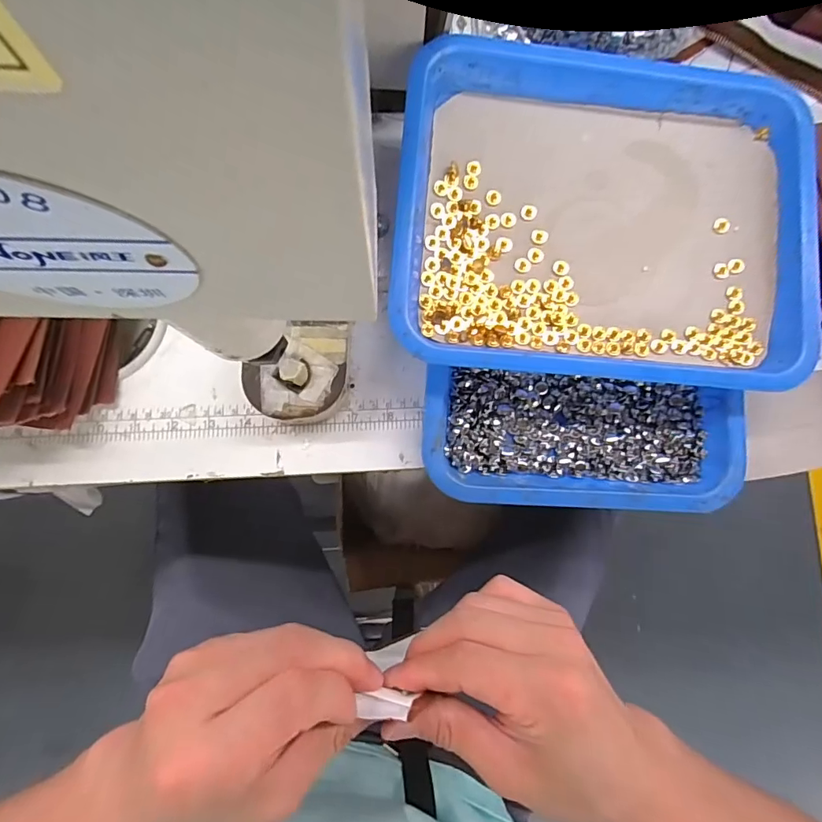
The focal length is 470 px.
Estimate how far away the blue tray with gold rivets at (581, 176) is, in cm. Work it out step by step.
Opposite edges: (396, 213), (816, 213)
Actual span: about 29.4 cm
Span in pixels = 816 - 396 = 420 px
Distance from the camera = focal length * actual span / span in pixels = 470 * 29.4 / 420 = 32.9 cm
